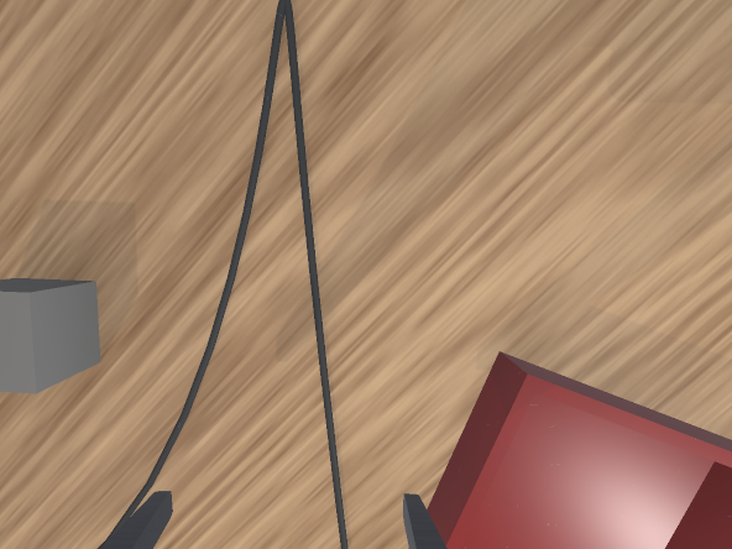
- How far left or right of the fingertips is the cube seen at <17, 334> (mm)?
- 91 millimetres to the left, approximately.
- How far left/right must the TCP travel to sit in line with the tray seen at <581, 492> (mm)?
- Maybe 116 millimetres to the right.
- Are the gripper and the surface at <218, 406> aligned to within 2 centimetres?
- no
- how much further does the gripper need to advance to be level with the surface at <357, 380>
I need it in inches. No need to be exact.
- About 2 inches.
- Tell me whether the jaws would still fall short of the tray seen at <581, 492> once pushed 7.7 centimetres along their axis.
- no
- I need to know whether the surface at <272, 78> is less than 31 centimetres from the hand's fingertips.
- yes
